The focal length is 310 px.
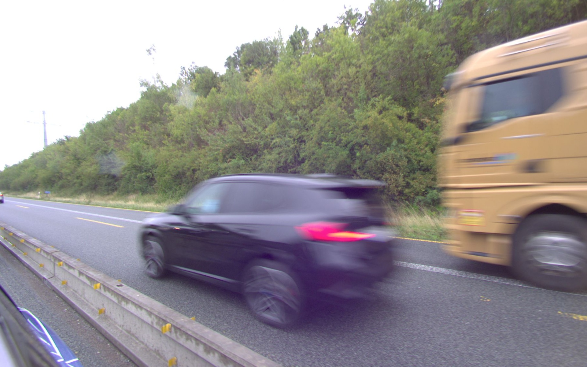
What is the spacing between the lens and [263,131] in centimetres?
1789

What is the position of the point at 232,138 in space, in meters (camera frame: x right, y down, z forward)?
(-3.51, -2.65, 19.02)

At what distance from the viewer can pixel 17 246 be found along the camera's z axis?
6609 millimetres

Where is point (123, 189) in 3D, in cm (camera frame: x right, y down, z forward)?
(-1684, 66, 3112)

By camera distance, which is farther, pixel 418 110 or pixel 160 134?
pixel 160 134

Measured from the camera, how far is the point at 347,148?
43.2ft

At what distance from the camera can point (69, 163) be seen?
5112 cm

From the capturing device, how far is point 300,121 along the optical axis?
59.1 ft

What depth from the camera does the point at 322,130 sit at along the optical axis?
14.0m

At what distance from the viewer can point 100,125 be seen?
50683 mm

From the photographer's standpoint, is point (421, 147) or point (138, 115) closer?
point (421, 147)

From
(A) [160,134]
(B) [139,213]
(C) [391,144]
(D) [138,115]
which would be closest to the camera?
(C) [391,144]

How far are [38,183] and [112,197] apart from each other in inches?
1685

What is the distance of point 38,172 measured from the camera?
59126mm

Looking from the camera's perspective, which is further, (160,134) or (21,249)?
(160,134)

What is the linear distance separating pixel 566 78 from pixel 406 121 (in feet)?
34.3

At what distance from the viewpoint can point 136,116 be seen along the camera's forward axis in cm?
3990

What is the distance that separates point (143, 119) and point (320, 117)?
117 feet

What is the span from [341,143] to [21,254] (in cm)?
1170

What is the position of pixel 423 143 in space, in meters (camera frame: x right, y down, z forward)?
(5.34, -1.49, 12.13)

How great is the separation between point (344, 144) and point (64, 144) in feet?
277

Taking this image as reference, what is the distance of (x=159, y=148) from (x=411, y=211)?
31.4 metres

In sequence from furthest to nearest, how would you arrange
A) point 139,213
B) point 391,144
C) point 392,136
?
point 139,213
point 391,144
point 392,136
